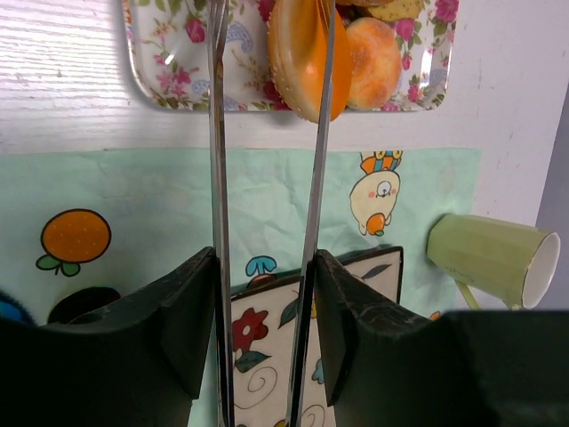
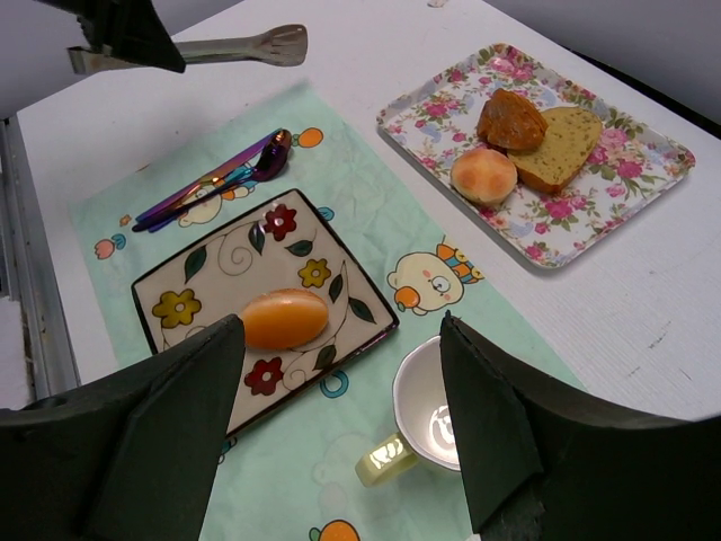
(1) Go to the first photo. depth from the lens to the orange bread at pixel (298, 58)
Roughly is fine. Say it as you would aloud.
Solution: twenty centimetres
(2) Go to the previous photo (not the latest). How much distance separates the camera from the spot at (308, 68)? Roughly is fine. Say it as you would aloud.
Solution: twenty centimetres
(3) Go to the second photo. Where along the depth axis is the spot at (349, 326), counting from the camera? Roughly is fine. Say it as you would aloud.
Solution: forty-one centimetres
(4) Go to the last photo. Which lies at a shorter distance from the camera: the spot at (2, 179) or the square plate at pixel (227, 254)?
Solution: the square plate at pixel (227, 254)
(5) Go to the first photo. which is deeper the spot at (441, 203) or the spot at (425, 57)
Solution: the spot at (441, 203)
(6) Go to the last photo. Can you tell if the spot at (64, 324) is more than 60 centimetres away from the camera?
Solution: no
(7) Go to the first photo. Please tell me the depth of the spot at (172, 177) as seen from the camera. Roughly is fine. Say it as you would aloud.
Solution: twenty-two centimetres
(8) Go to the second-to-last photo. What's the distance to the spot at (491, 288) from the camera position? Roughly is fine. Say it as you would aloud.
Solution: thirty-six centimetres
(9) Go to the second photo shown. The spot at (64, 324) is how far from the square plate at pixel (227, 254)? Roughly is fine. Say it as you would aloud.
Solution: twenty centimetres
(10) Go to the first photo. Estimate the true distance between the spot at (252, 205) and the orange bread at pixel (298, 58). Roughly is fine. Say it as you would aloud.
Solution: eleven centimetres
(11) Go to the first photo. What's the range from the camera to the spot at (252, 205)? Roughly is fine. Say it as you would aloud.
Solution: twenty-six centimetres
